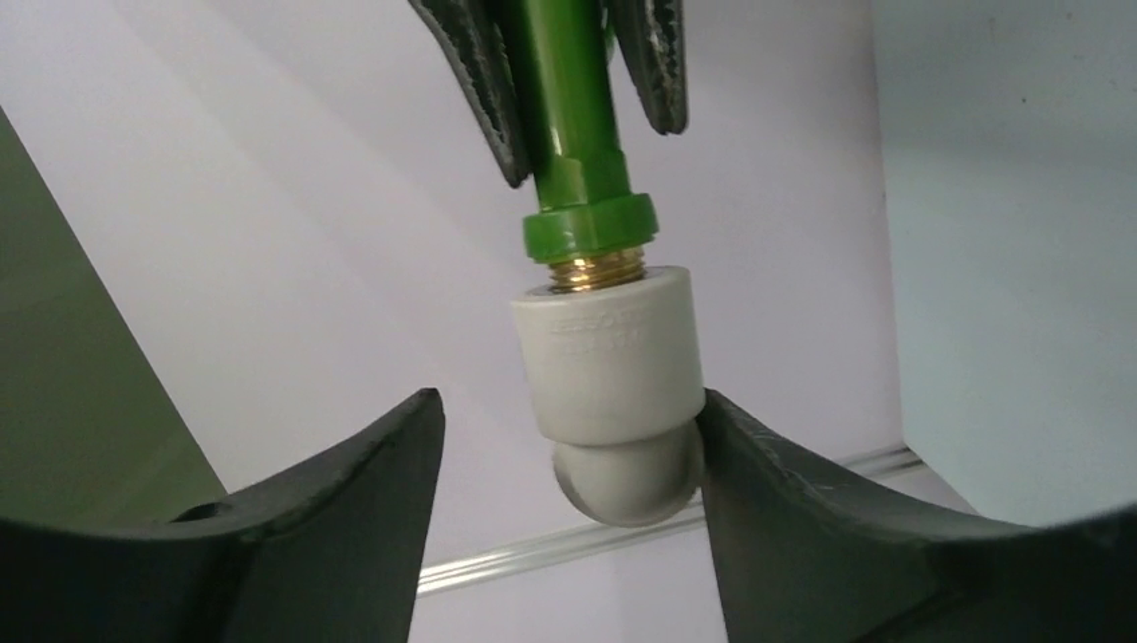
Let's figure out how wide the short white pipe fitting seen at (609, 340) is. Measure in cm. About 3.4 cm
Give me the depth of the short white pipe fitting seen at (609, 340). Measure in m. About 0.106 m
